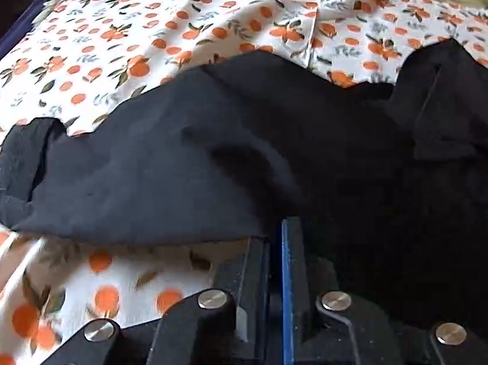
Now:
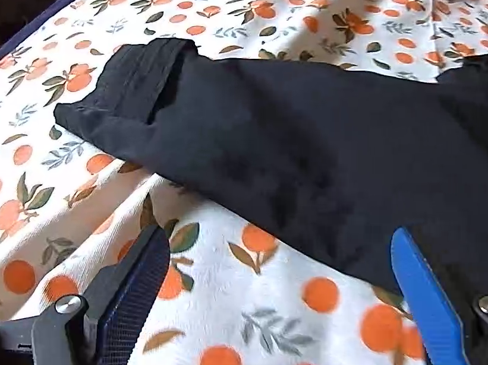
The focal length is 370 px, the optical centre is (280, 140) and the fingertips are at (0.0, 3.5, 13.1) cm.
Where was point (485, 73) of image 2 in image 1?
[352, 108]
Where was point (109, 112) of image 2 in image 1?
[4, 191]
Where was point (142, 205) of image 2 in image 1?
[22, 278]
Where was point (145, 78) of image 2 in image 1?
[24, 161]
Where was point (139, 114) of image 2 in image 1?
[22, 194]
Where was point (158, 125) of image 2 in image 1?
[35, 202]
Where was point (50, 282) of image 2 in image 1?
out of view
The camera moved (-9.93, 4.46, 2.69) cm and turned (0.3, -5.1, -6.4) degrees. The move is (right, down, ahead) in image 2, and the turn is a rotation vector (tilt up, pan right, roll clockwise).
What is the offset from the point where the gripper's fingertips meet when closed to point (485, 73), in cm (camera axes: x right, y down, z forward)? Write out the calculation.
In image 1: (352, 108)
Lens distortion: too large to triangulate
Depth ≈ 29.7 cm
Right of the camera ≈ 18.8 cm
Down from the camera ≈ -6.1 cm
Offset = (right, down, depth) - fingertips = (18.8, -6.1, 29.7) - (0.0, 3.5, 13.1) = (18.8, -9.6, 16.6) cm
Between the fingers? no
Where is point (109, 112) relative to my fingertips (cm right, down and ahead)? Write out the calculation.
In image 1: (4, 191)
Lens distortion: too large to triangulate
Depth ≈ 25.5 cm
Right of the camera ≈ -12.8 cm
Down from the camera ≈ -2.1 cm
Offset = (right, down, depth) - fingertips = (-12.8, -2.1, 25.5) - (0.0, 3.5, 13.1) = (-12.8, -5.6, 12.4) cm
Between the fingers? no
